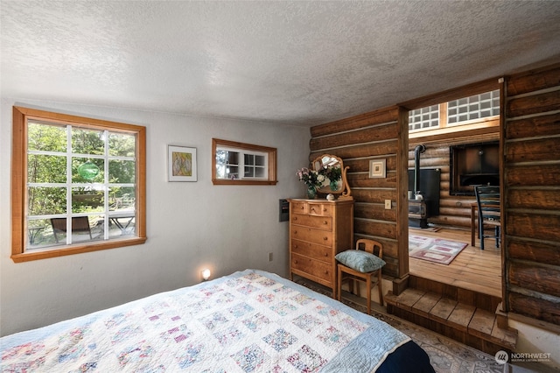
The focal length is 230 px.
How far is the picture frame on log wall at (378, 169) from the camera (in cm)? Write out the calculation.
Endpoints: (377, 159), (377, 178)
Physical span ≈ 24.6 cm
Apparent span = 178 - 159 = 19 px
Distance = focal length * physical span / apparent span = 230 * 24.6 / 19 = 297.8 cm
